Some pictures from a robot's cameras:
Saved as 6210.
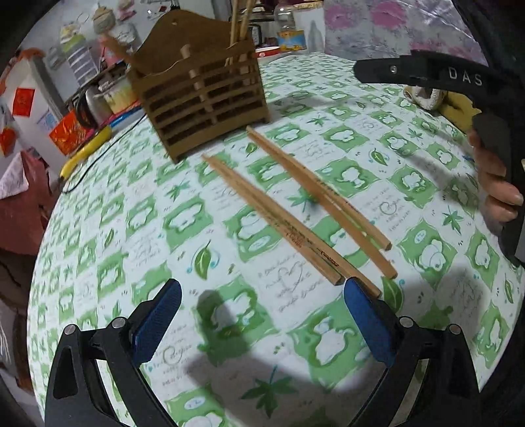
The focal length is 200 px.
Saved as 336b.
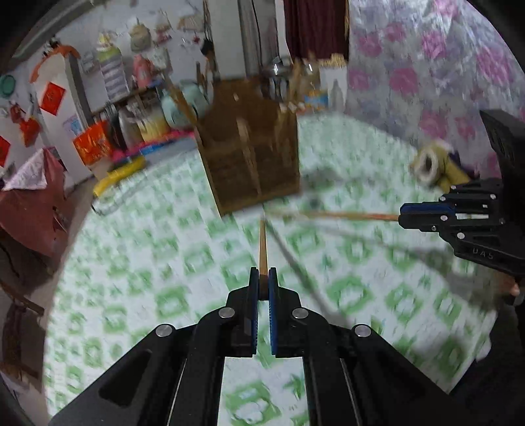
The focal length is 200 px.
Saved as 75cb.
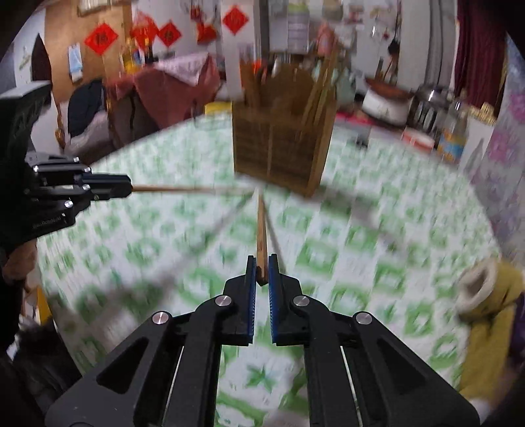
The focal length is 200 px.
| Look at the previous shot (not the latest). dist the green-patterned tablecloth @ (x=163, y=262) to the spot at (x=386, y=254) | 30.5 cm |
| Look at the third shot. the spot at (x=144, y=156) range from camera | 42.0 cm |
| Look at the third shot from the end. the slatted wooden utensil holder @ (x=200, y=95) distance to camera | 18.9 cm |
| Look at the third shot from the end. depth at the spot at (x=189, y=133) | 21.7 cm |
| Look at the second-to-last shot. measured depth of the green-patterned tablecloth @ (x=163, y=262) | 26.0 cm |
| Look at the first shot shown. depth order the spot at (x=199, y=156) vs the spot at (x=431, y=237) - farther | the spot at (x=199, y=156) |
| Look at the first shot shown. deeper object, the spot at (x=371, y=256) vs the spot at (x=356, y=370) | the spot at (x=371, y=256) |
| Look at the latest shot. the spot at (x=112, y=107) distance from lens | 118.4 cm |
